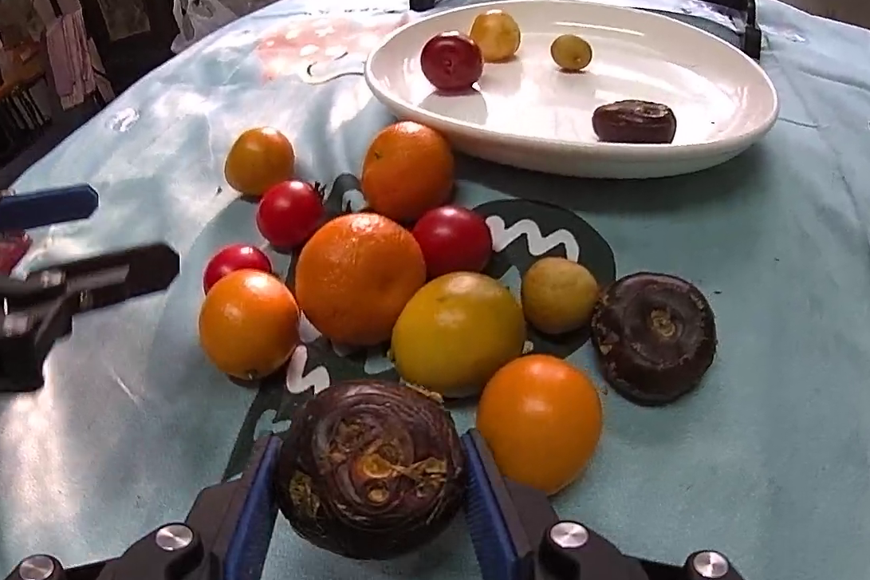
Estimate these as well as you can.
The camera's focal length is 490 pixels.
Input: Suppose an object were set at the exact midpoint of the yellow-green fruit located at column 560, row 293 and the dark brown fruit located at column 369, row 480. Would it show up right of the yellow-green fruit located at column 560, row 293 in the image?
Output: No.
Input: To push the dark brown fruit located at column 369, row 480 toward the yellow-green fruit located at column 560, row 293, should I put my hand on the left or right side of the dark brown fruit located at column 369, row 480, as seen from the camera?
Output: Left.
